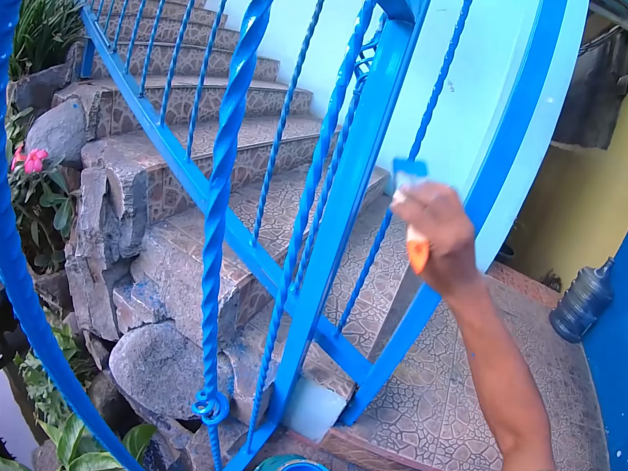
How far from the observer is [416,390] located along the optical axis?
0.838m

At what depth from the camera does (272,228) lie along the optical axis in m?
0.860

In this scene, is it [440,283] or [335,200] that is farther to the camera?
[335,200]

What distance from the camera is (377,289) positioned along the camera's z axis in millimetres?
993

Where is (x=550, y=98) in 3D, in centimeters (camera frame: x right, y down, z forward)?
(125.2, -74.3, 114.5)

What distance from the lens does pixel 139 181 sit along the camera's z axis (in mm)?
627

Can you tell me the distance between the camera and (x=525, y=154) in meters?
1.297

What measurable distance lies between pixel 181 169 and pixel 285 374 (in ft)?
1.636

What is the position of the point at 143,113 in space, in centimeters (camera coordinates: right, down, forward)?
(-43.7, -30.4, 64.3)

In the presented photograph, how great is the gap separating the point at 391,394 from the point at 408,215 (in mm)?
710

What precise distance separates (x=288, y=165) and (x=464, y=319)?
1.072 metres

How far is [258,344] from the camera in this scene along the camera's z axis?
0.689 m

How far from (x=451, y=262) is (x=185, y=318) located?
1.877 feet

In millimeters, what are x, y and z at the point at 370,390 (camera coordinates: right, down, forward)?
(121, 345, 610)

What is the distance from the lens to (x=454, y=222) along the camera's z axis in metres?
0.308

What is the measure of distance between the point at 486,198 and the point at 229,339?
0.607 m

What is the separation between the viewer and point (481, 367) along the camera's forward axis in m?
0.311

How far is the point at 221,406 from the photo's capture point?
0.998 ft

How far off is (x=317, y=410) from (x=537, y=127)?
1.646 metres
